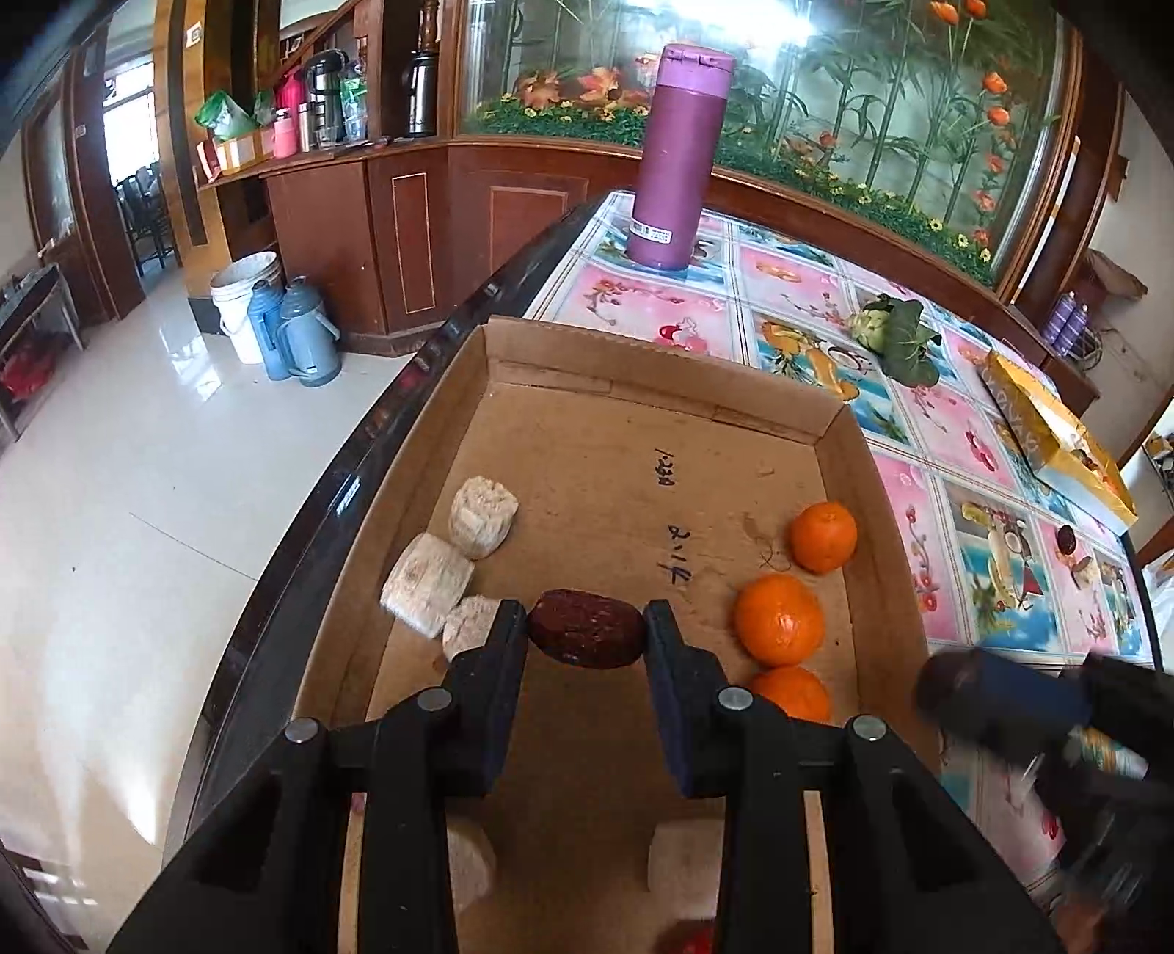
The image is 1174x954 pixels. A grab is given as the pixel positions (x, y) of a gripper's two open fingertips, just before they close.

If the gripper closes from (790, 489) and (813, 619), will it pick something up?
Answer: Yes

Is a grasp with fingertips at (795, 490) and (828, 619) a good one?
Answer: Yes

